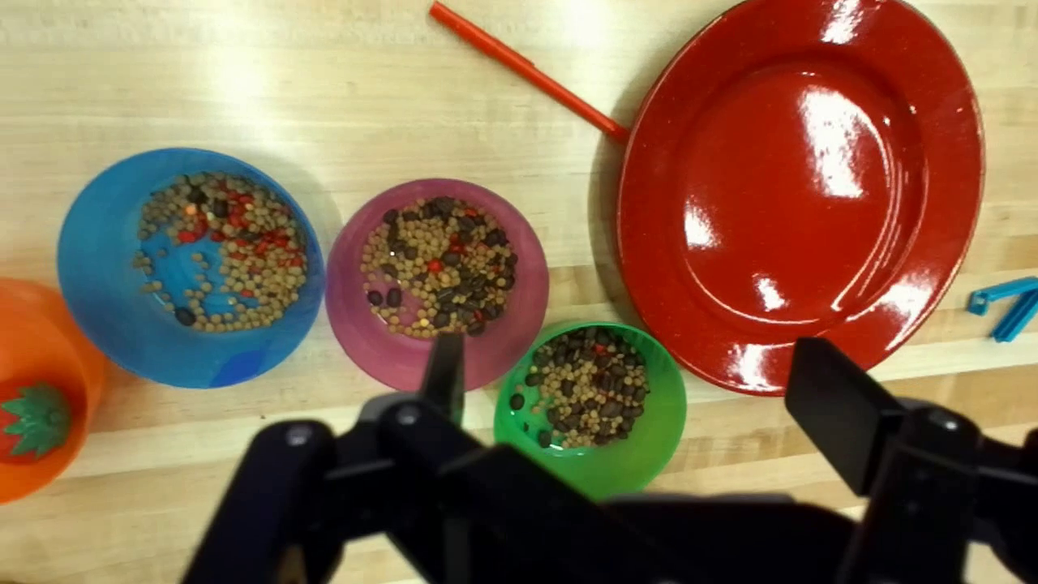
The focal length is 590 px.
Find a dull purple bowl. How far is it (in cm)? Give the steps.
Location: (531, 276)
Edge pixels: (327, 285), (548, 285)
Size in pixels = 548 - 327 = 221 px
True size ≈ 12.1 cm
Depth = focal length * true size / size in pixels = 590 * 12.1 / 221 = 32.3 cm
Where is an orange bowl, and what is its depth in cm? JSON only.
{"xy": [45, 324], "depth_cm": 28.7}
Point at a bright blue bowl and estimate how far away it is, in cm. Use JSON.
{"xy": [101, 256], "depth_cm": 29.9}
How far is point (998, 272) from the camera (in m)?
0.433
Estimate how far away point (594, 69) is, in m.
0.347
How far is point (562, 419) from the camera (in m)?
0.382
